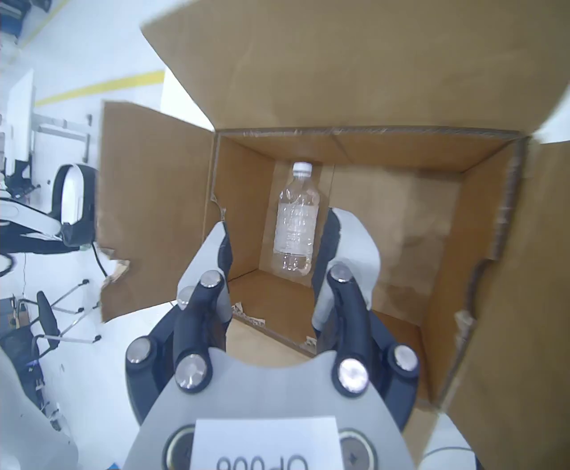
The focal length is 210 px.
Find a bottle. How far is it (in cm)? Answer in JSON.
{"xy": [295, 221], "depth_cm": 34.1}
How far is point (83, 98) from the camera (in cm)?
207.0
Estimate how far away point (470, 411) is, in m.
0.139
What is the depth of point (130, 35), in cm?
164.7
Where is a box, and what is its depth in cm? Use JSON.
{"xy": [356, 66], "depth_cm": 13.9}
